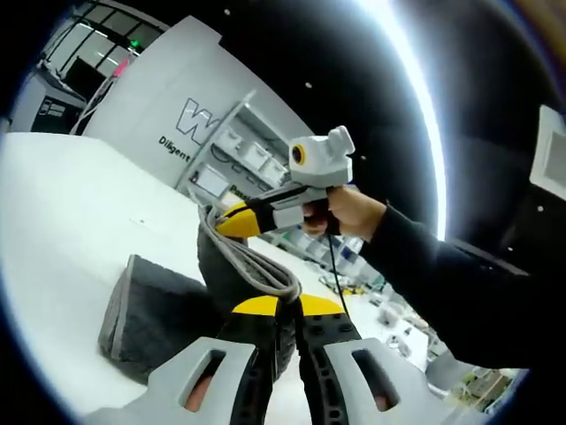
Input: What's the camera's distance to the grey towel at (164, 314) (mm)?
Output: Approximately 158 millimetres.
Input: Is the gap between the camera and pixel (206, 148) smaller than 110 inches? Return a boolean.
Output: True
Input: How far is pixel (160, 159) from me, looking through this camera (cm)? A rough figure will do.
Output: About 206 centimetres.
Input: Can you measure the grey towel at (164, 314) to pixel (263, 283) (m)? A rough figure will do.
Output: I get 0.15 metres.
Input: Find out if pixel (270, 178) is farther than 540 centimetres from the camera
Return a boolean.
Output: False
